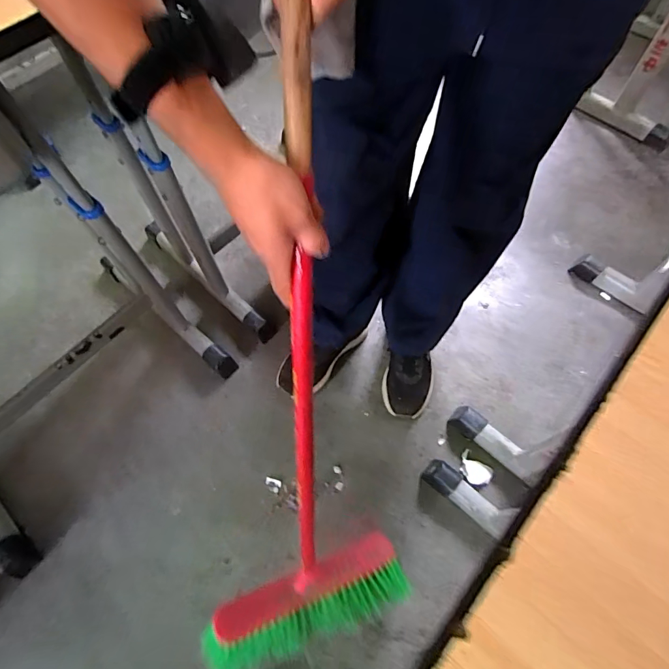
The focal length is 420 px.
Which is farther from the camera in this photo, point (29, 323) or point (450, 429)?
point (29, 323)

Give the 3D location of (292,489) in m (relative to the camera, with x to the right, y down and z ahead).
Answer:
(-0.086, 0.315, 0.848)

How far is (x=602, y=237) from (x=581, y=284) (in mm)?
273

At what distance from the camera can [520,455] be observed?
2.663ft

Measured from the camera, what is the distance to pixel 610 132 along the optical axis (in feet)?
4.014

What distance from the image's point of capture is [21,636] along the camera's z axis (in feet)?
2.544

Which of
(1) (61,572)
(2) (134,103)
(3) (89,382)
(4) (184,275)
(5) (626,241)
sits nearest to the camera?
(2) (134,103)

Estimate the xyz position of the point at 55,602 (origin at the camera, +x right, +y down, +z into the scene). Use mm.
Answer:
(-535, 514, 798)

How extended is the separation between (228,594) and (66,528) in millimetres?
362

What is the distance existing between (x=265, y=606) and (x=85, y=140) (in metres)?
1.377

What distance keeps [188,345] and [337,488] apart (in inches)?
19.12

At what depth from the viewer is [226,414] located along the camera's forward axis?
94.2 centimetres

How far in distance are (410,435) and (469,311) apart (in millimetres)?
341

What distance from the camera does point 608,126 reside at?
48.22 inches

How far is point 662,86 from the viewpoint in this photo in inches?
47.44

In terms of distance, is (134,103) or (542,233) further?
(542,233)

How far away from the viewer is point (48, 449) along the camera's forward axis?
91.5 centimetres

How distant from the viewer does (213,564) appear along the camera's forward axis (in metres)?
0.810

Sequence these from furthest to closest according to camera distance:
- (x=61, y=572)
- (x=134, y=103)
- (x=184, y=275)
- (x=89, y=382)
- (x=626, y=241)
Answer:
(x=626, y=241) → (x=184, y=275) → (x=89, y=382) → (x=61, y=572) → (x=134, y=103)

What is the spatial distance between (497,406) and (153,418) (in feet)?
2.542

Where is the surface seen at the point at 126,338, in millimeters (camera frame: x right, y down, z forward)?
(-502, 10, 1003)

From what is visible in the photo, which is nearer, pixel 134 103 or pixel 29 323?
pixel 134 103

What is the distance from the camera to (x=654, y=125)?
3.986 ft
